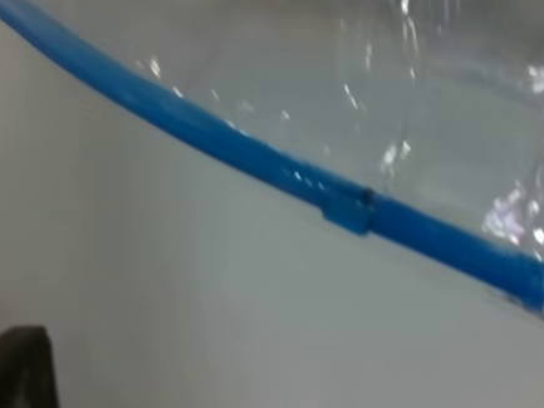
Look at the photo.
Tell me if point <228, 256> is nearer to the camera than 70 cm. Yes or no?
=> yes
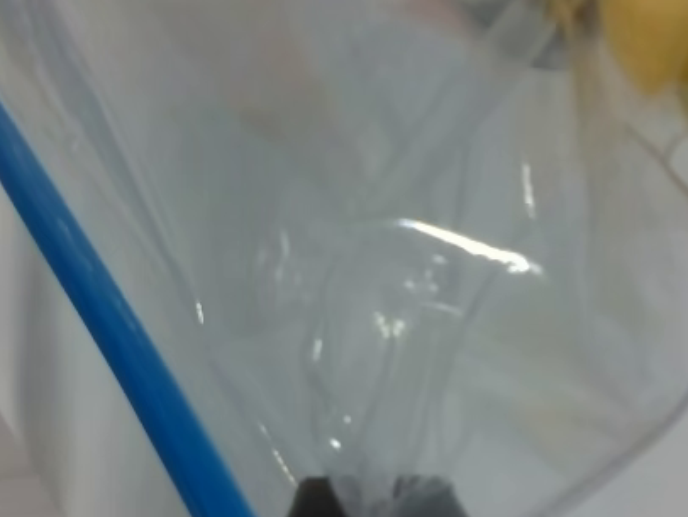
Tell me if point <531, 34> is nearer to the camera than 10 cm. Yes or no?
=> no
